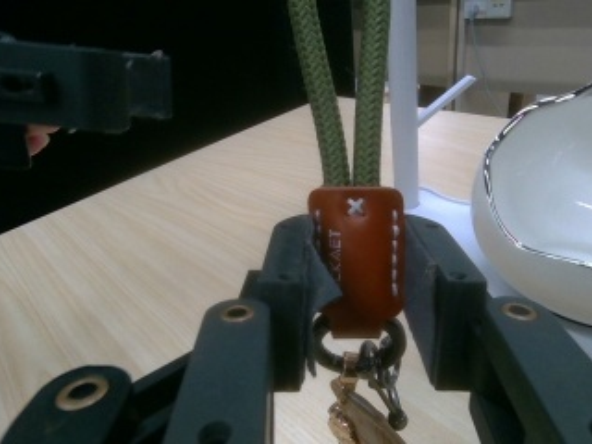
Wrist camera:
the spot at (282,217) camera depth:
14.6 in
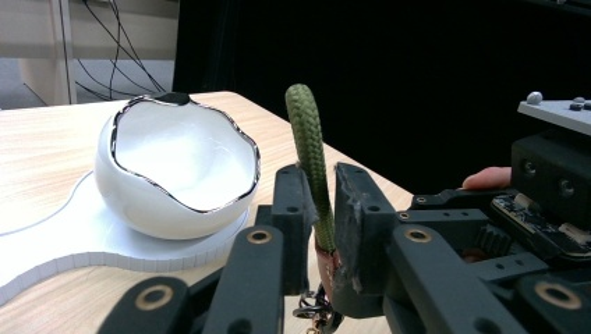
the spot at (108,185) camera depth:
8.5 in
